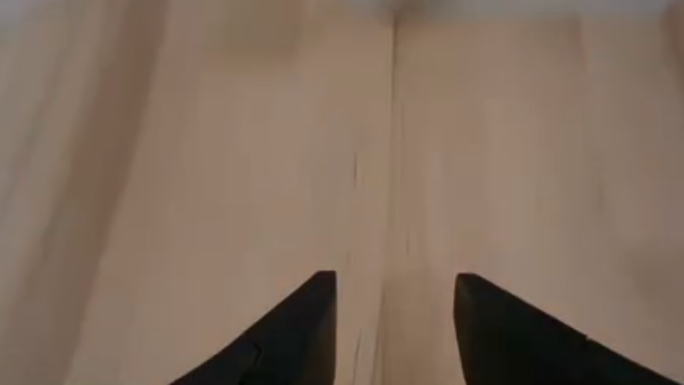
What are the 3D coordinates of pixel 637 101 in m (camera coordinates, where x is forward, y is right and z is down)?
(0.233, 0.136, -0.042)

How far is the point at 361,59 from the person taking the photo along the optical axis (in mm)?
249

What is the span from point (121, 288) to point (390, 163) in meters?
0.117

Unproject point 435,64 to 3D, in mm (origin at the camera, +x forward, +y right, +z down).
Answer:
(246, 44, -61)

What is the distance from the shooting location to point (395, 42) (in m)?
0.254

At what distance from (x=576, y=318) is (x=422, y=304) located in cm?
5.6

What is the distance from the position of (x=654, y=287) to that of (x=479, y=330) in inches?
5.45

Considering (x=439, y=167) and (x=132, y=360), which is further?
(x=439, y=167)

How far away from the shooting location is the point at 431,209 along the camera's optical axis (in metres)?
0.207

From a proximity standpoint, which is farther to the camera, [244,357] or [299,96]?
[299,96]

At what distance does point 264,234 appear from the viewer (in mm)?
203

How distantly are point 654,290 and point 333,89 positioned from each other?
6.15 inches

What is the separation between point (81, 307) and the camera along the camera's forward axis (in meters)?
0.189

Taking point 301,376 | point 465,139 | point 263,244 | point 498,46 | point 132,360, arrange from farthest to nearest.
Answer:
point 498,46
point 465,139
point 263,244
point 132,360
point 301,376

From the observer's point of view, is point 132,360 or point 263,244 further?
point 263,244

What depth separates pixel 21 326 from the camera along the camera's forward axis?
18.6 cm

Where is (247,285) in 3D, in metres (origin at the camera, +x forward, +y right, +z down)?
(0.193, -0.035, 0.035)

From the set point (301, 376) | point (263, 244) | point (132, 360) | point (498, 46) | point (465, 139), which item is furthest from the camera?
point (498, 46)

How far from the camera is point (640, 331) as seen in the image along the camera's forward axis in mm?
180

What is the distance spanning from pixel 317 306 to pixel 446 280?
0.381ft

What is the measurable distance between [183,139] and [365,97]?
0.082 meters

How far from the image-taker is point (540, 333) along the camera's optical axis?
7.4cm

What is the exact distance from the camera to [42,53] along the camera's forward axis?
0.255 m
